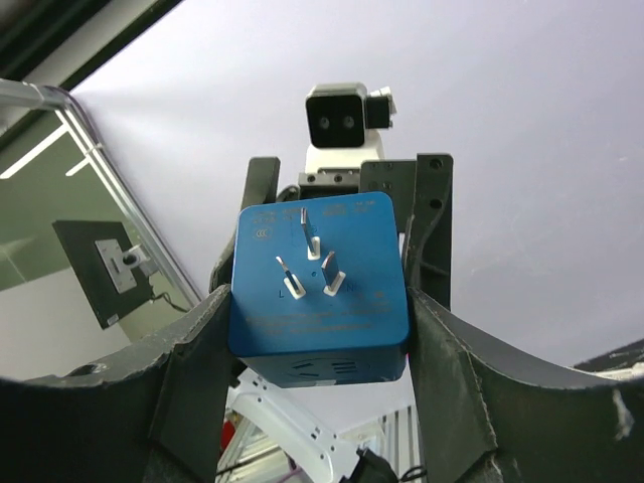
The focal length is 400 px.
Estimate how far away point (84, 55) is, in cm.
202.1
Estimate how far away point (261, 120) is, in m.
0.746
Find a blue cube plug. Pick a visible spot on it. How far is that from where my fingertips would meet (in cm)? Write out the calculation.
Where the fingertips would meet: at (321, 297), depth ≈ 14.9 cm
Blue cube plug: at (320, 317), depth ≈ 12.6 cm
Ahead = object depth − fingertip depth = 12.6 − 14.9 = -2.3 cm
Right of the fingertips ≈ 0.0 cm
Down from the fingertips ≈ 0.3 cm
Total distance = √(ahead² + right² + down²) = √((-2.3)² + 0.0² + 0.3²) = 2.3 cm
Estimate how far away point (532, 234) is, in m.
0.706
